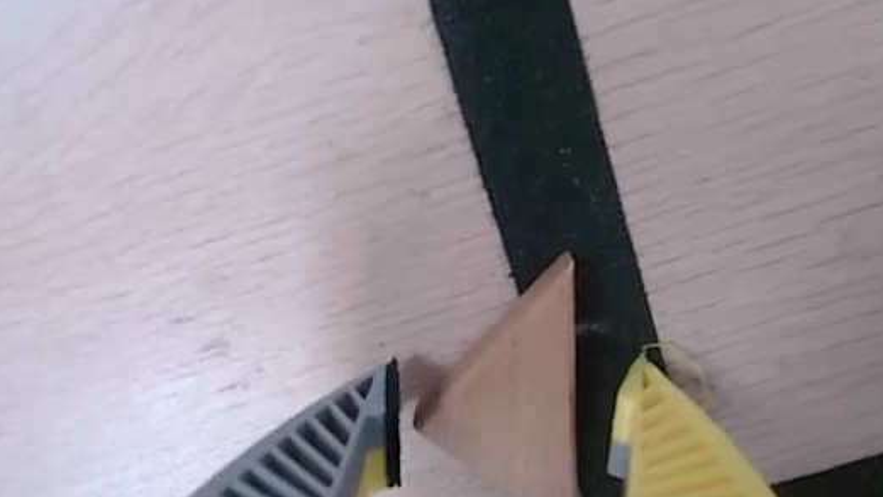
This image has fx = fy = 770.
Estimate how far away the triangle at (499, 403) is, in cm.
12.1
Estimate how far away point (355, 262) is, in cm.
11.6
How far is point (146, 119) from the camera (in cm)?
11.0
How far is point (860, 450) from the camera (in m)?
0.125
